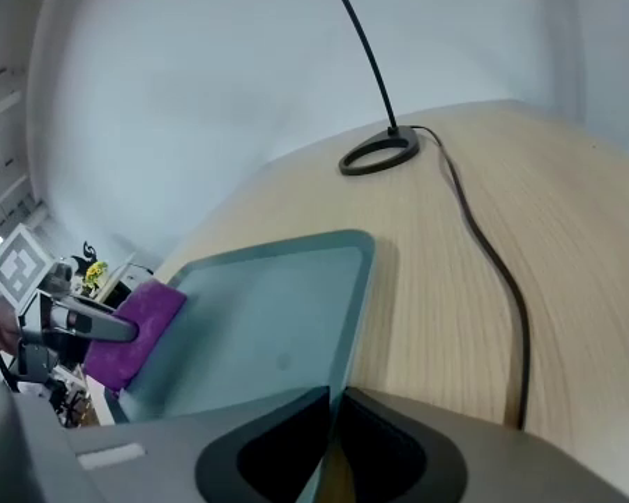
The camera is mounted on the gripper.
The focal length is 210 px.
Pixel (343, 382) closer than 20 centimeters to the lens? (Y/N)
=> Y
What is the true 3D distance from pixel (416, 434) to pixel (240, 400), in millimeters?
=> ~120 millimeters
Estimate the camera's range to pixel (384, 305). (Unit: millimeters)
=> ~123 millimeters
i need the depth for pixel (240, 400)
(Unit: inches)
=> ~4.7 inches
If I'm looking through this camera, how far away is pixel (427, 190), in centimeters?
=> ~20.1 centimeters
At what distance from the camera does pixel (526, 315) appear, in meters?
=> ~0.072 meters
